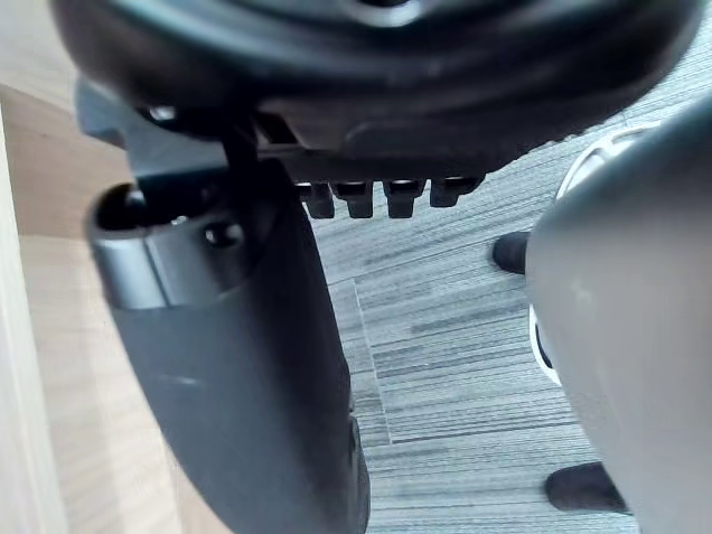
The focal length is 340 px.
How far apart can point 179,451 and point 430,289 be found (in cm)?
57.7

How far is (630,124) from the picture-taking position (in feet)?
1.701

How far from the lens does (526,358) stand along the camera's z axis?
0.561m

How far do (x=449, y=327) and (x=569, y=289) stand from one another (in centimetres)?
48.4

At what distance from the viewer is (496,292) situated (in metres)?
0.579

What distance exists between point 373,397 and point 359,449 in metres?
0.577

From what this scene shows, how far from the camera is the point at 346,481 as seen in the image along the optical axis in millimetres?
80

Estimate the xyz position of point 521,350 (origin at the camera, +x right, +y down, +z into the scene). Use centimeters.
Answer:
(27.9, 14.1, 56.4)

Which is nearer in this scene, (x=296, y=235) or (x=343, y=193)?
(x=296, y=235)

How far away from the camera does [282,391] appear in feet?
0.202

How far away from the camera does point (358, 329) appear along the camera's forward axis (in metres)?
0.660

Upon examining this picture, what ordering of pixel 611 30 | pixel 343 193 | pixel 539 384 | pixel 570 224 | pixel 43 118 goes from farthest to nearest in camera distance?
pixel 539 384, pixel 43 118, pixel 570 224, pixel 343 193, pixel 611 30

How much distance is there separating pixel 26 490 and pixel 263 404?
326 millimetres

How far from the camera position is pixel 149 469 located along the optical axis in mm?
692

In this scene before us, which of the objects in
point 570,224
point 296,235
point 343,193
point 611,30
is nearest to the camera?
point 611,30

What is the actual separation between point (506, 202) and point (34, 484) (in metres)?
0.661

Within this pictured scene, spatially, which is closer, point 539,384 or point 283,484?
point 283,484

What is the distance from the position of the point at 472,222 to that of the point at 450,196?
0.529 meters

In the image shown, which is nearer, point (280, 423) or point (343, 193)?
point (280, 423)

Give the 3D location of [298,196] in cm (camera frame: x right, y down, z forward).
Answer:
(-1.2, -1.4, 6.8)

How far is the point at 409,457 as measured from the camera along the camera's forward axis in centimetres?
62.0

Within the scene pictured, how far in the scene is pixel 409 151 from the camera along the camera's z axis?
0.062m

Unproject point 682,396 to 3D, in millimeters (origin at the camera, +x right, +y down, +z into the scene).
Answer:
(101, 40, 100)
